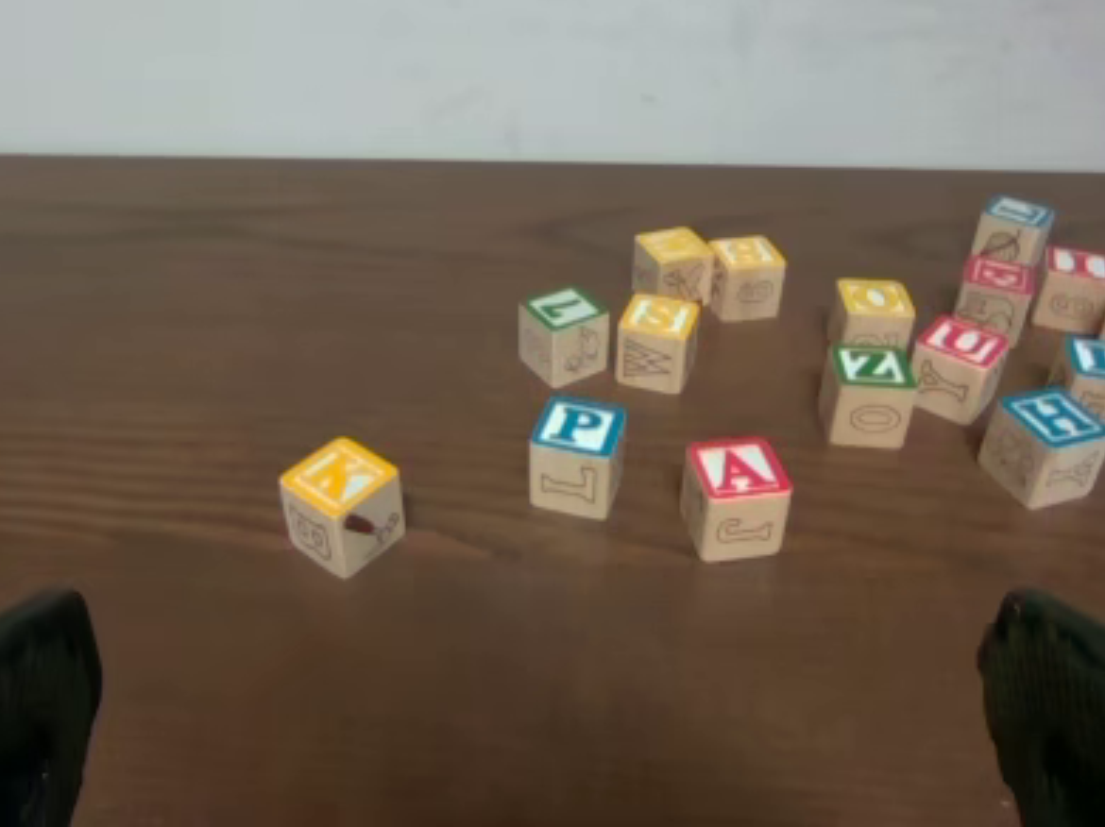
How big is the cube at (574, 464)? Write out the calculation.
True size ≈ 4.1 cm
Opposite edges: (566, 511), (587, 399)
Apparent size = √((587 - 566)² + (511 - 399)²) = 114 px
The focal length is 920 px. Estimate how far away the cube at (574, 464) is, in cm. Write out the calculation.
Depth = focal length · true size / apparent size = 920 · 4.1 / 114 = 33.1 cm
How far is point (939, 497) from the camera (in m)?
0.348
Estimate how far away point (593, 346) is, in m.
0.406
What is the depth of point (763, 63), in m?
0.580
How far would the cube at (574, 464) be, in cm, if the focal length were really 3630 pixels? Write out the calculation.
Depth = focal length · true size / apparent size = 3630 · 4.1 / 114 = 130.6 cm
